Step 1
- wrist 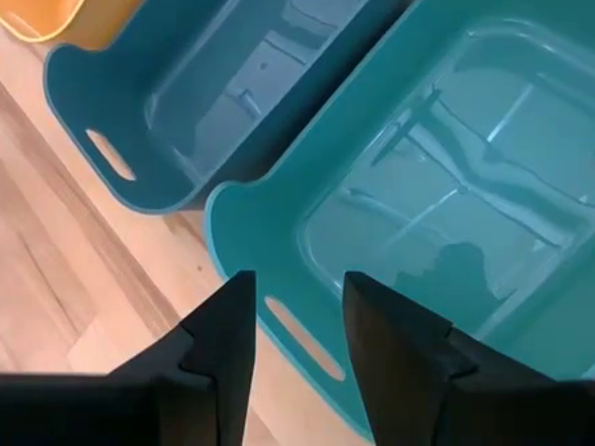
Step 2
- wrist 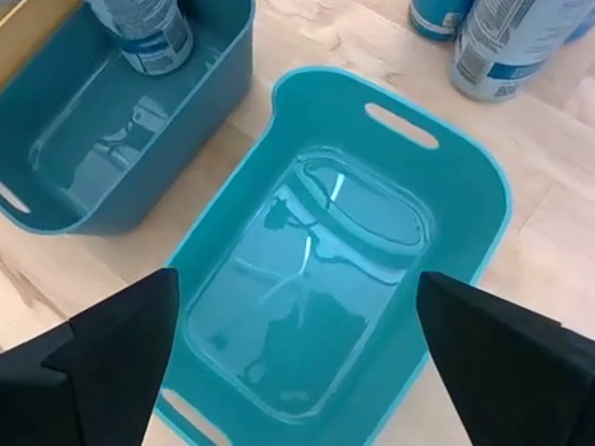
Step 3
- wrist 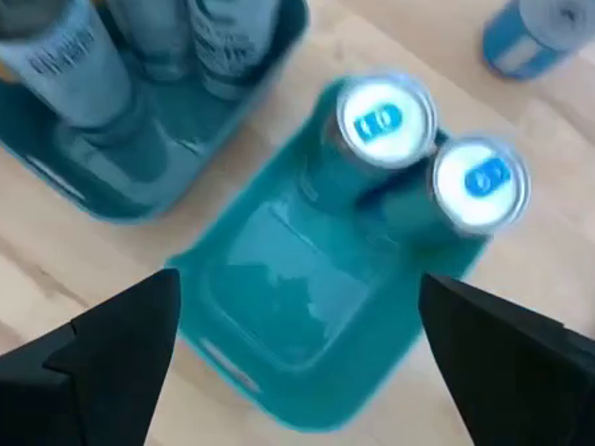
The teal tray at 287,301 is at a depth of 333 mm.
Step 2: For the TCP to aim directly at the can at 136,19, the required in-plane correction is 90 mm to the left and 73 mm up.
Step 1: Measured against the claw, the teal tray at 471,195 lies right.
